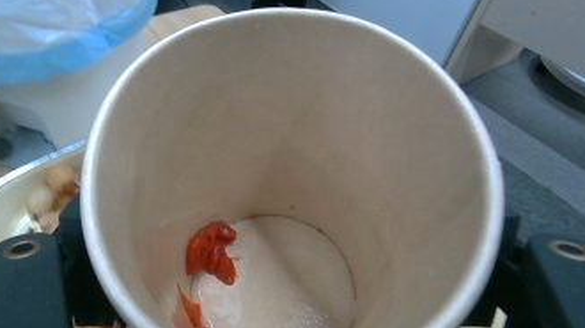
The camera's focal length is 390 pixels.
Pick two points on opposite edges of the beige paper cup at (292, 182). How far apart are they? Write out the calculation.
True size ≈ 7.4 cm
Opposite edges: (82, 182), (500, 182)
Size in pixels = 500 - 82 = 418 px
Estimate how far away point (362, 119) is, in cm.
10.6
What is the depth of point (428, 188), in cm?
8.6
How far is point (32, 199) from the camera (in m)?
0.261
